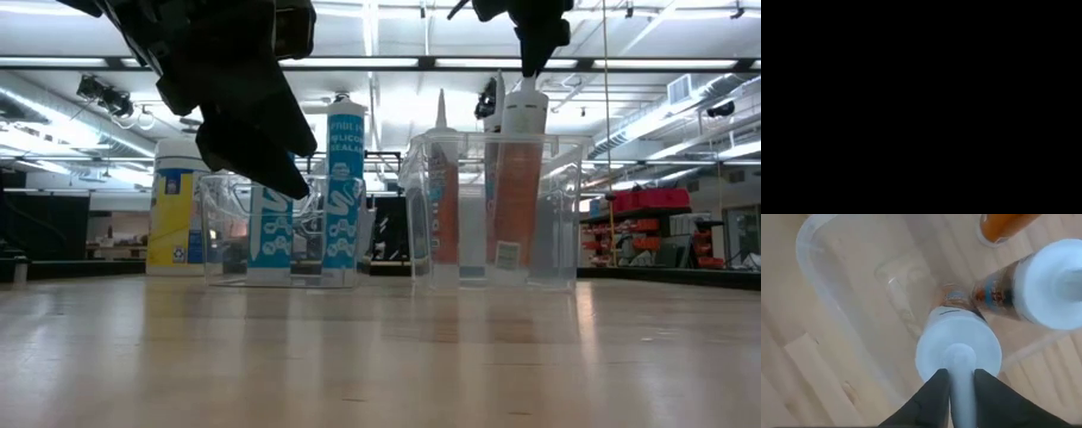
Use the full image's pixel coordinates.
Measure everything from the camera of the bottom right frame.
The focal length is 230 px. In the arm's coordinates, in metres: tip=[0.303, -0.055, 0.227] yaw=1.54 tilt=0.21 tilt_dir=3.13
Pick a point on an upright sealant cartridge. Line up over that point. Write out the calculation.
Upright sealant cartridge: pixel (957, 354)
Where the gripper would land: (962, 378)
Error right in the image: about -0.001 m
Error up in the image: about 0.010 m
Image right, in the arm's axes = (cos(yaw), sin(yaw)) = (cos(1.54), sin(1.54)) = (0.031, 1.000)
Image up, in the arm's axes = (-sin(yaw), cos(yaw)) = (-1.000, 0.031)
Move = error right * image right + error up * image up = -0.001 * (0.031, 1.000) + 0.010 * (-1.000, 0.031) = (-0.010, -0.001) m
New position = tip + move = (0.303, -0.055) + (-0.010, -0.001) = (0.293, -0.056) m
Distance to move = sqrt((-0.010)^2 + (-0.001)^2) = 0.010 m
Lined up before the move (within 0.02 m)? 0.010 < 0.02, so yes
